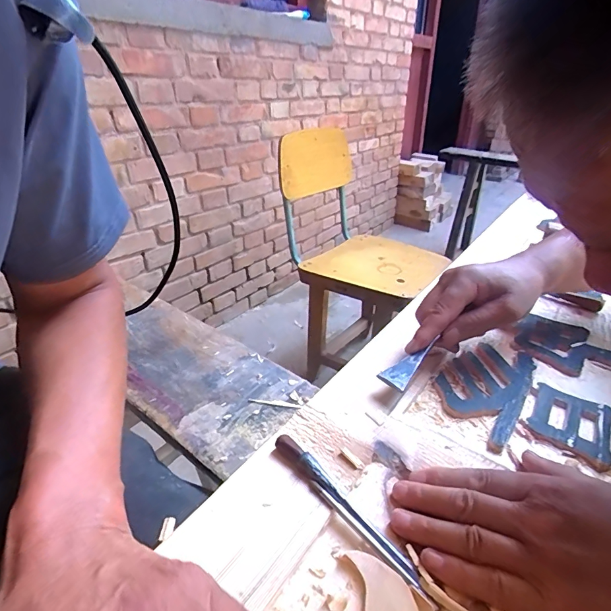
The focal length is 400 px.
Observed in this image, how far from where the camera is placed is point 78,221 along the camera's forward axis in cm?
29.8

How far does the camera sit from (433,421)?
1.204ft

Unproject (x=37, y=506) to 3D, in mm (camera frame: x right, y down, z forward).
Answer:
(-153, 115, 227)

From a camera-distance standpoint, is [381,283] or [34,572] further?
[381,283]

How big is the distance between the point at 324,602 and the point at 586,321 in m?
0.510

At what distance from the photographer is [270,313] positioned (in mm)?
1669

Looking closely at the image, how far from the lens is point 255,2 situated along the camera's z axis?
1445 mm

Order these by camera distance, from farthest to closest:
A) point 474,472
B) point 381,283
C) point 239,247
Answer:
1. point 239,247
2. point 381,283
3. point 474,472

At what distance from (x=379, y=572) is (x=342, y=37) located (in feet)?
6.845

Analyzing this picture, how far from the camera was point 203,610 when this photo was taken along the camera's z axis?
7.26 inches

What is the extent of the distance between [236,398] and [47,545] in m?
0.236

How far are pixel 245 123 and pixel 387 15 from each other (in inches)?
54.77

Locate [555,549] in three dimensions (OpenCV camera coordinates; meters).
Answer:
(0.143, 0.140, 0.228)

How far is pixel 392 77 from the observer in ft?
7.460

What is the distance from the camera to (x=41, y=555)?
204 millimetres

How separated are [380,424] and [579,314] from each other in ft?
1.294

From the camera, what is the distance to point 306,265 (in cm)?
112.5

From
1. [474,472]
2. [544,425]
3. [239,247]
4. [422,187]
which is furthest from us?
[422,187]

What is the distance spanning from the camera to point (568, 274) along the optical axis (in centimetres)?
41.4

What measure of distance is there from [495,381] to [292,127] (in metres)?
1.482

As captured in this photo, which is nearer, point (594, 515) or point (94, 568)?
point (94, 568)

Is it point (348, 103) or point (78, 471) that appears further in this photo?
point (348, 103)

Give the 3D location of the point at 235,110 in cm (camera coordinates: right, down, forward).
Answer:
(-23.8, -66.8, 136.0)
